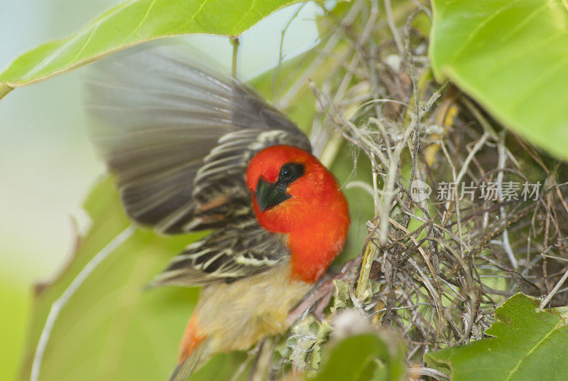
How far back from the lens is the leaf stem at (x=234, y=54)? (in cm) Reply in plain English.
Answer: Somewhere near 31.6 cm.
